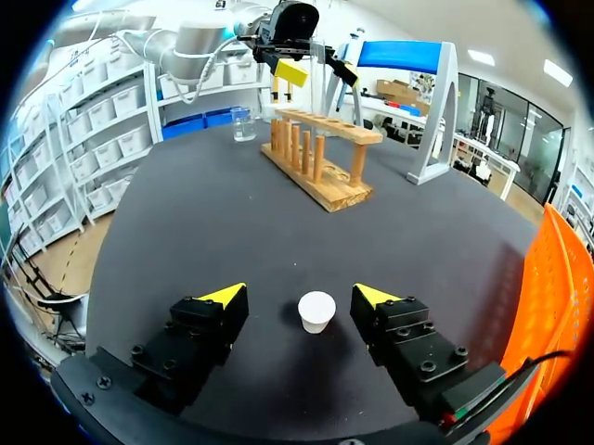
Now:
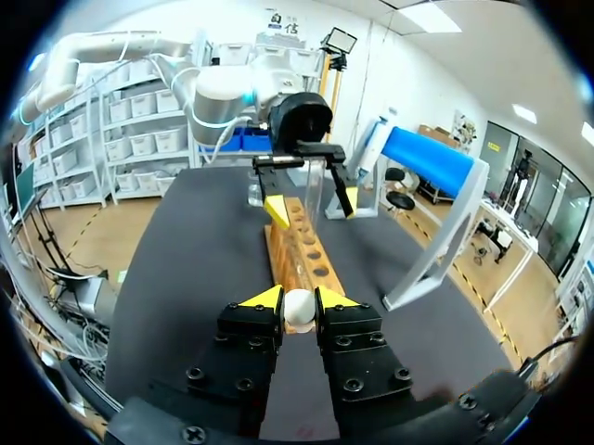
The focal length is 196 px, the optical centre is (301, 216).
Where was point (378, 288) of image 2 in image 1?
[397, 172]
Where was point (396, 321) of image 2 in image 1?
[429, 192]
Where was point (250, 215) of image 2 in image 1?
[241, 146]
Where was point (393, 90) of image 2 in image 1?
hidden
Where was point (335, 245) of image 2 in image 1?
[337, 149]
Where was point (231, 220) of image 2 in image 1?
[222, 152]
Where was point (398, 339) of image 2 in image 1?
[441, 205]
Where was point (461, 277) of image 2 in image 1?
hidden
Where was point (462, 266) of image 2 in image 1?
hidden
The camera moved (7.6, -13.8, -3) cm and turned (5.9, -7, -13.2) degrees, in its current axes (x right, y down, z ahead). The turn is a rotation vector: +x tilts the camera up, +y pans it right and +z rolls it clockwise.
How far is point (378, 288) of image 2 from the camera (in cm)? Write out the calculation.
In image 1: (397, 172)
Lens distortion: too large to triangulate
Depth: about 33.0 cm
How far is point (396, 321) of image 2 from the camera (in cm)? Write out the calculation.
In image 1: (429, 192)
Lens distortion: too large to triangulate
Depth: about 26.9 cm
